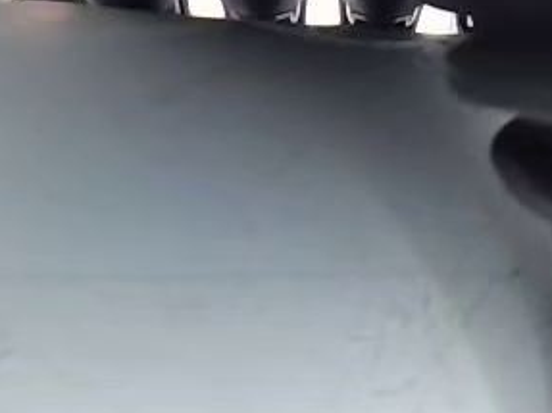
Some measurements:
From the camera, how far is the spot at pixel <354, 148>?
Around 7.8 centimeters.
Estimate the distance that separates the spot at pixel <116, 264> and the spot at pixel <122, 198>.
Around 0.8 centimeters.
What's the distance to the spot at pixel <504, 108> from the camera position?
Around 6.0 centimeters.
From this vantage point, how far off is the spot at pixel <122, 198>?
Around 7.5 centimeters.
